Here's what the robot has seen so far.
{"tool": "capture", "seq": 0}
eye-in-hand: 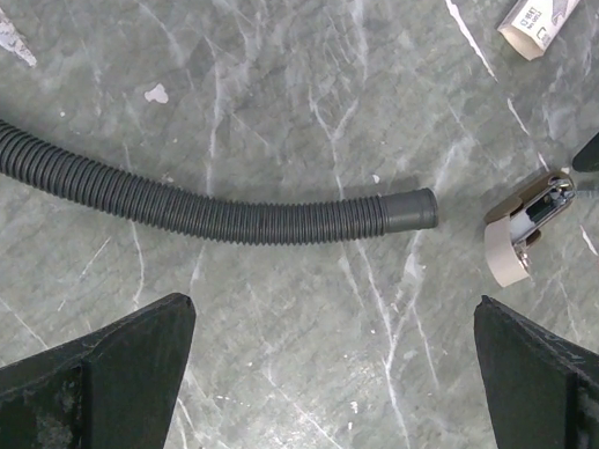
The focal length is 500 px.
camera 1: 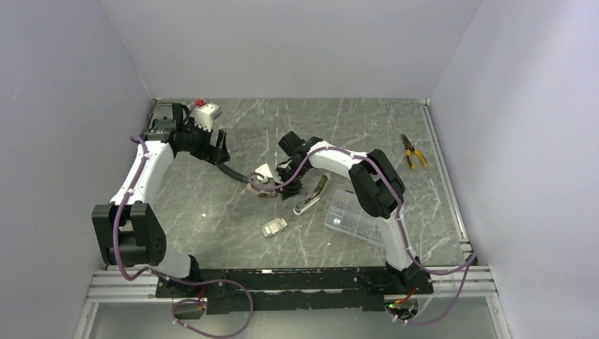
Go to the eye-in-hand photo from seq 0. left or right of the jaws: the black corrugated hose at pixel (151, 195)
My answer: left.

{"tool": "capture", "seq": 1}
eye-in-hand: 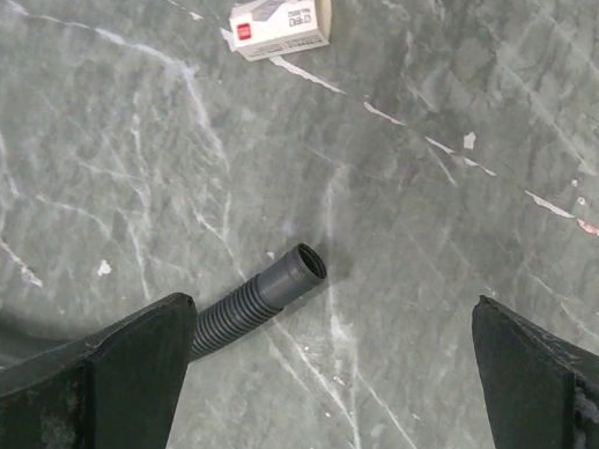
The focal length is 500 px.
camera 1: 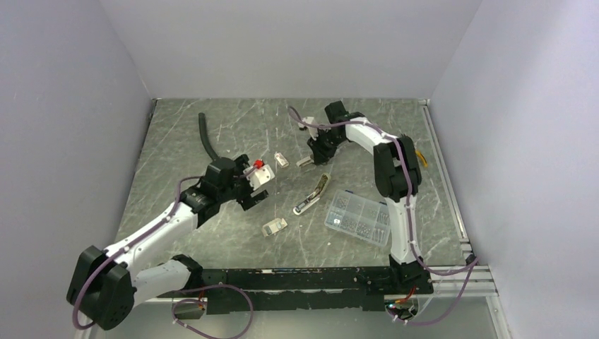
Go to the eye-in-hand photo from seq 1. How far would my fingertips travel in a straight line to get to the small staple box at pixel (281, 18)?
Close to 19.1 centimeters.

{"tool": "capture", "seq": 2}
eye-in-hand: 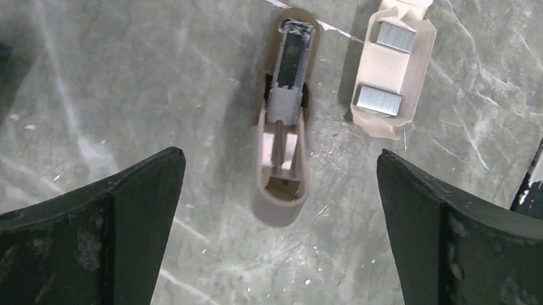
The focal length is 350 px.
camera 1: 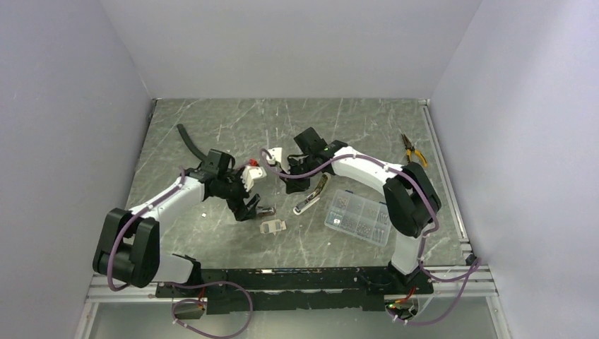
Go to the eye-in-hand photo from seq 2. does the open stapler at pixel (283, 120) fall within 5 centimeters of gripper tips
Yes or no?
yes

